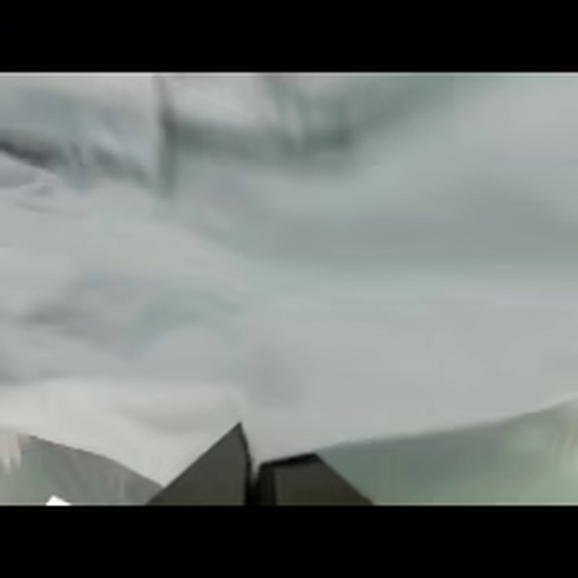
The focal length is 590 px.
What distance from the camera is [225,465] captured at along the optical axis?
0.500 ft

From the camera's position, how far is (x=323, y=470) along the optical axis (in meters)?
0.151

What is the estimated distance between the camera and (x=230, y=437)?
0.576 ft

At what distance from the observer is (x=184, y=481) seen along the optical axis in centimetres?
14.2

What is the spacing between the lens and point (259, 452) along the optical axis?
18.3cm

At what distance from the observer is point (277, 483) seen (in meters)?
0.155

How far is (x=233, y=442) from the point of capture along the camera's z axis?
17.1 centimetres
